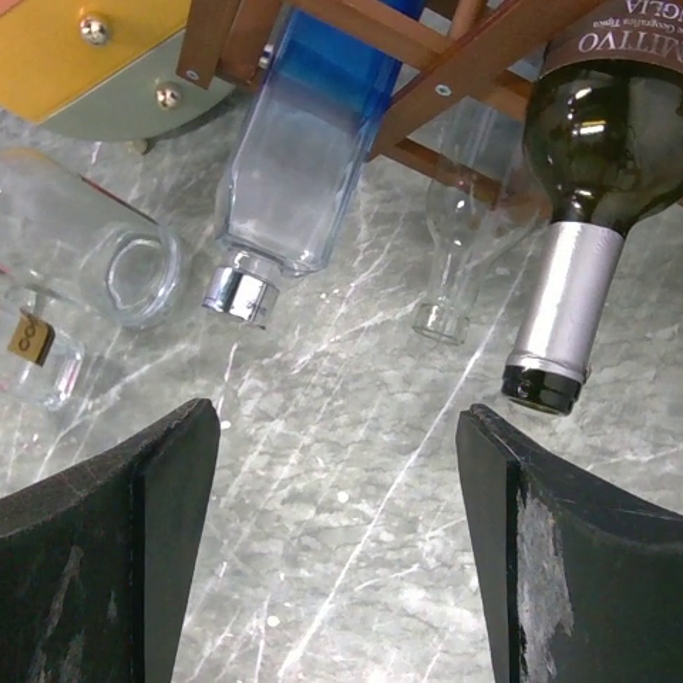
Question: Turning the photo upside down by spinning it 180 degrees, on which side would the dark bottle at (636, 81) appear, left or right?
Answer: left

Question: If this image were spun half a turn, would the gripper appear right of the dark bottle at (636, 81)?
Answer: yes

